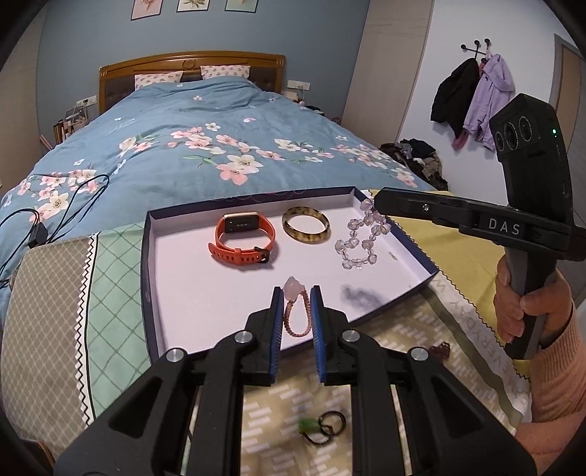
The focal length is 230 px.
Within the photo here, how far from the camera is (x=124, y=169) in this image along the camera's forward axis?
0.425 meters

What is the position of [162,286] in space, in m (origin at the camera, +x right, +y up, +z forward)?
(-0.129, -0.049, 0.187)

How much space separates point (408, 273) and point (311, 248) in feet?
0.431

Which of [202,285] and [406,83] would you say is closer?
[202,285]

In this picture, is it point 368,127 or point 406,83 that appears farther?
point 368,127

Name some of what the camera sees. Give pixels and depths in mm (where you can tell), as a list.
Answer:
- clear crystal bracelet [361, 238]
- tortoiseshell bangle [306, 229]
- dark blue tray [150, 278]: 178 mm
- orange smartwatch [244, 238]: 257 mm
- pink bead bracelet [296, 311]
- black cable [38, 234]

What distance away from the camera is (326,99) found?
7.371ft

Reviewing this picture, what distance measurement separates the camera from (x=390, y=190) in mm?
151

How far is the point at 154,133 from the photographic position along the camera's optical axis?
59.1 cm

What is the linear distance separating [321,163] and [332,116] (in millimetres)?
2173

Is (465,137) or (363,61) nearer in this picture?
(465,137)

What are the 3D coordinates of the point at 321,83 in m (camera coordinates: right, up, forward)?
(0.282, 1.694, 2.087)

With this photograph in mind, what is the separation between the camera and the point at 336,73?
6.689 ft

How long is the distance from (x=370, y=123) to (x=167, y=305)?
246.7 cm

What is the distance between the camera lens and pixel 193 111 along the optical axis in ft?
3.117

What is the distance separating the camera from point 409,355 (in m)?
0.065

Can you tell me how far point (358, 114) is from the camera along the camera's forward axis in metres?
2.218

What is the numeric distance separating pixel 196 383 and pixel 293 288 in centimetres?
7.6
